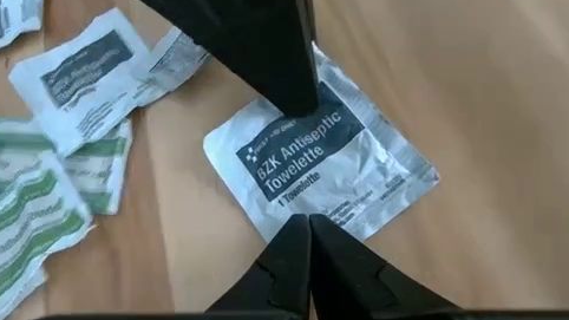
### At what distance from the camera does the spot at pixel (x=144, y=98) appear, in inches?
5.8 inches or so.

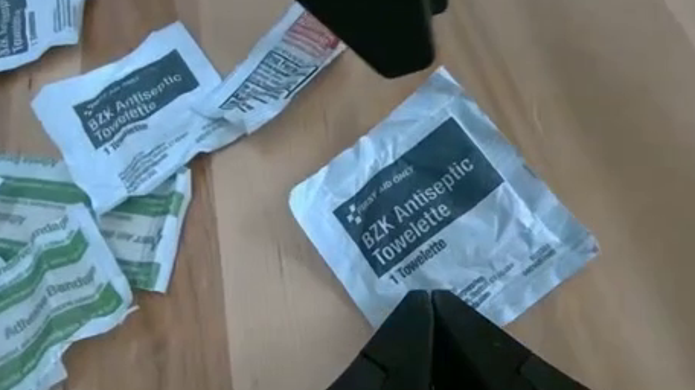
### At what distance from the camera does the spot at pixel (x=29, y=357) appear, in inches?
4.4 inches or so.

